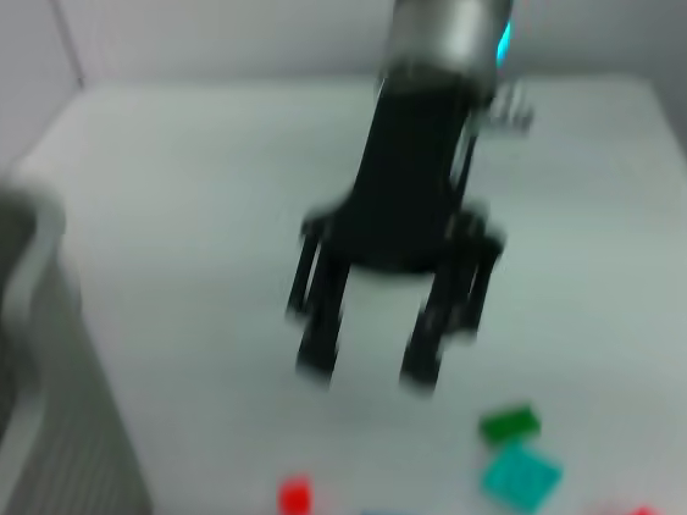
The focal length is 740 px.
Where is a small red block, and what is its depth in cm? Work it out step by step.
Position in the image: (295, 493)
Endpoints: (278, 499), (311, 499)
Apparent size = 311 − 278 = 33 px
True size ≈ 1.7 cm
Depth = focal length × true size / apparent size = 740 × 1.7 / 33 = 38.1 cm
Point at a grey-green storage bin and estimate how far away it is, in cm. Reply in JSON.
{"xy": [56, 503], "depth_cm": 27.1}
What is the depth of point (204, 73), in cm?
78.8
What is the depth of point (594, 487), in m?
0.394
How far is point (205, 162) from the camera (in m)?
0.678
